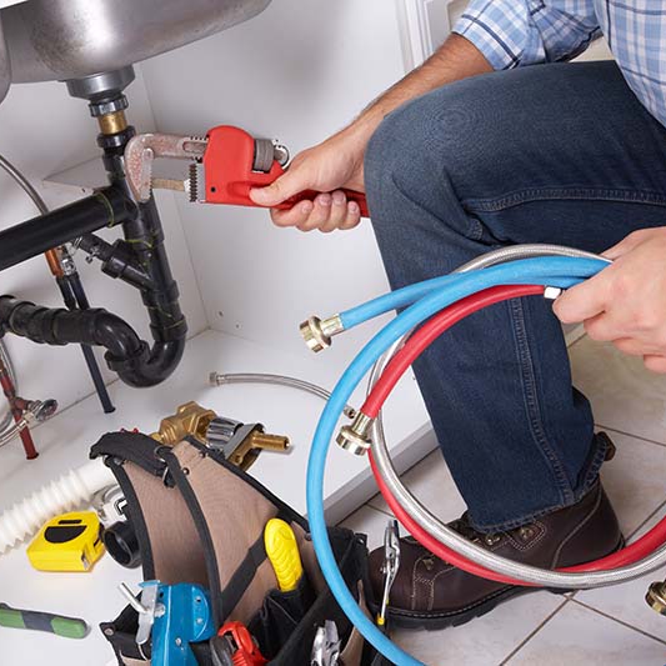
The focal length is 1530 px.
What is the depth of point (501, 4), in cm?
162.4
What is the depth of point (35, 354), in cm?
221.0
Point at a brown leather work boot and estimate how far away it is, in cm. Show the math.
Location: (477, 595)
Edges: (375, 607), (615, 520)
Size in the image = √((615 − 375)² + (607 − 520)²) = 255 px
Actual size ≈ 27.6 cm
Distance from the camera = focal length × actual size / size in the image = 1530 × 27.6 / 255 = 165.6 cm
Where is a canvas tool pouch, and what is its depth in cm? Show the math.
Location: (226, 550)
Edges: (94, 447), (381, 665)
Size in the image = √((381 − 94)² + (665 − 447)²) = 360 px
Actual size ≈ 36.6 cm
Distance from the camera = focal length × actual size / size in the image = 1530 × 36.6 / 360 = 155.6 cm
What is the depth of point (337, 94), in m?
1.945
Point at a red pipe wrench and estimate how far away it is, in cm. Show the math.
Location: (216, 165)
Edges: (124, 155), (364, 195)
Size in the image = √((364 − 124)² + (195 − 155)²) = 243 px
Actual size ≈ 25.2 cm
Distance from the camera = focal length × actual size / size in the image = 1530 × 25.2 / 243 = 158.7 cm
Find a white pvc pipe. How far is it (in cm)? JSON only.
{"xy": [33, 512], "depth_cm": 190.8}
